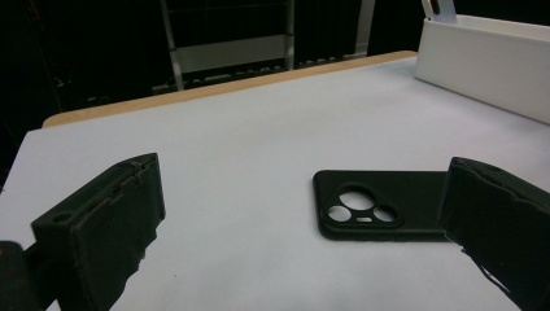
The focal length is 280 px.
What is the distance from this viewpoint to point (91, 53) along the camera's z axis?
161.0 cm

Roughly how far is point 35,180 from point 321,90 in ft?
1.259

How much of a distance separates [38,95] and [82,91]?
745 mm

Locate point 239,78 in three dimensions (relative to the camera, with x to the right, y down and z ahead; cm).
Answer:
(-28.7, -62.3, 225.8)

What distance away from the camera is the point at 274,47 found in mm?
1882

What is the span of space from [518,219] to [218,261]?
0.577 feet

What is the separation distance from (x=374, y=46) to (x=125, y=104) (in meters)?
1.456

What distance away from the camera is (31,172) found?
0.285 m

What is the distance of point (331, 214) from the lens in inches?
8.93

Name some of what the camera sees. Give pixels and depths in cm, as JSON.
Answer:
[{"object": "case", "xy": [382, 206], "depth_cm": 22.8}]

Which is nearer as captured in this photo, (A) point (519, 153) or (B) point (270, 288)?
(B) point (270, 288)

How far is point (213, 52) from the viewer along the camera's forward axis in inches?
67.84

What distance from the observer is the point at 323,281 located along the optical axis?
0.185m

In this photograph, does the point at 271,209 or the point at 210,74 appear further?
the point at 210,74

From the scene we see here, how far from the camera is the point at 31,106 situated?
1.143 meters

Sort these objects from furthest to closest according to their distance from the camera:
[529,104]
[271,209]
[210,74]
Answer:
1. [210,74]
2. [529,104]
3. [271,209]

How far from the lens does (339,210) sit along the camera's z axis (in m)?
0.230

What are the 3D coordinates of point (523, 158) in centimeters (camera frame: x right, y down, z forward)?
(26.4, 0.3, 29.7)
